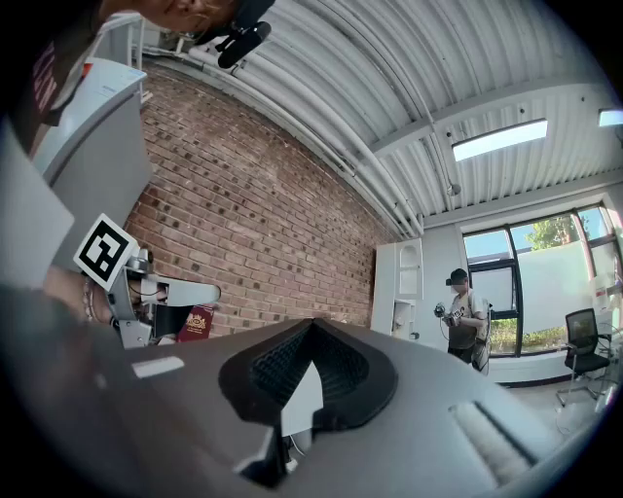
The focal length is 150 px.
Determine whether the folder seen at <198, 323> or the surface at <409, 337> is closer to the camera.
The folder seen at <198, 323>.
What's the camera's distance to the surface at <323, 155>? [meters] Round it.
About 1.48 meters.
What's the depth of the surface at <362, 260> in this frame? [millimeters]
About 1633 millimeters.
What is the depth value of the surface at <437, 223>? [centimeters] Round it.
About 224 centimeters.
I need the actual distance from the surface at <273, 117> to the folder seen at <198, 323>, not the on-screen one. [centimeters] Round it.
About 170 centimeters.
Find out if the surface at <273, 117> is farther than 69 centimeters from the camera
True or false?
True.
